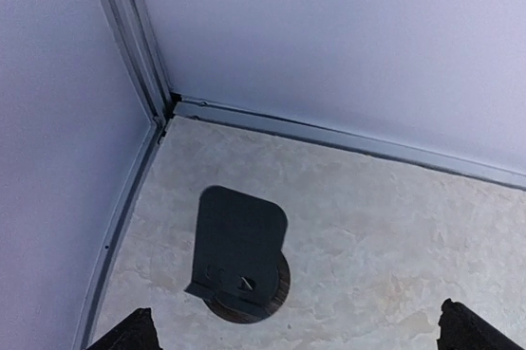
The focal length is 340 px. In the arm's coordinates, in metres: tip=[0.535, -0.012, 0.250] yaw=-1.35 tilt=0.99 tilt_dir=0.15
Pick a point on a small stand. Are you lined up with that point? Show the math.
Small stand: at (238, 252)
Spot straight below the gripper: (273, 336)
Gap right in the image ~ -0.030 m
Gap up in the image ~ 0.062 m
Image right, in the arm's axes = (cos(yaw), sin(yaw)) = (cos(-1.35), sin(-1.35)) = (0.219, -0.976)
Image up, in the arm's axes = (-sin(yaw), cos(yaw)) = (0.976, 0.219)
Move = gap right * image right + gap up * image up = -0.030 * (0.219, -0.976) + 0.062 * (0.976, 0.219) = (0.054, 0.043) m
Target = tip + move = (0.535, -0.012) + (0.054, 0.043) = (0.589, 0.031) m
Length of the move = sqrt(0.054**2 + 0.043**2) = 0.069 m
Lined up (within 0.02 m)? 0.069 >= 0.02, so no
